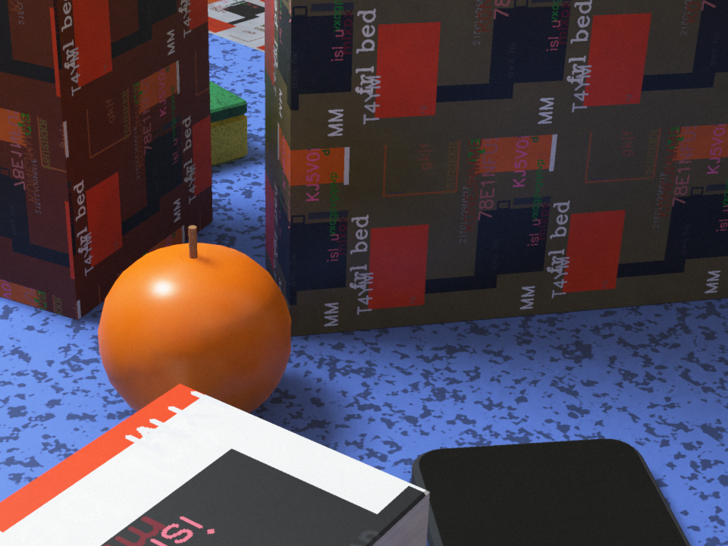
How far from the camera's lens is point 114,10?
18.73 inches

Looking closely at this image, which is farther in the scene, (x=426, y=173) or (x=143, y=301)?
(x=426, y=173)

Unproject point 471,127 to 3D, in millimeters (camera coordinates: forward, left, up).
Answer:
(471, -36, 49)

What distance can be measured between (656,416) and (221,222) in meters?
0.203

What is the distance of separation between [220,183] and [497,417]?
0.203 metres

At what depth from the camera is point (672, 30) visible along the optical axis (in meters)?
0.470

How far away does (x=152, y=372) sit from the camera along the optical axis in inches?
16.31

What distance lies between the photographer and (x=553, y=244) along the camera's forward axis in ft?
1.642

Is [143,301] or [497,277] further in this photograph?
[497,277]

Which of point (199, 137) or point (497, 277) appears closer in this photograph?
point (497, 277)

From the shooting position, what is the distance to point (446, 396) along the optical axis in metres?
0.465

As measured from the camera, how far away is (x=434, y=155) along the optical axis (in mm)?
473

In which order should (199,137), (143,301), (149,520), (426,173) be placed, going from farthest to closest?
(199,137) > (426,173) > (143,301) > (149,520)

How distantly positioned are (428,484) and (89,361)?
0.135 m

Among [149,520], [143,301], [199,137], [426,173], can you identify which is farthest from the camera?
[199,137]

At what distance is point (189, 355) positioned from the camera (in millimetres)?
412

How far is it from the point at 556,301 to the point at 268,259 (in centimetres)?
10.9

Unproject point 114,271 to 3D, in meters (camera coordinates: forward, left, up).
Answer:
(0.514, 0.091, 0.001)

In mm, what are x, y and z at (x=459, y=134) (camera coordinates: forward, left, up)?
(471, -32, 46)

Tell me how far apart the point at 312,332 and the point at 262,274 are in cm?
6.7

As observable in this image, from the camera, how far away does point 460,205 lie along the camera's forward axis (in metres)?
0.484

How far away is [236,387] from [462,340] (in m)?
0.107

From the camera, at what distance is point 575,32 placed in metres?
0.463
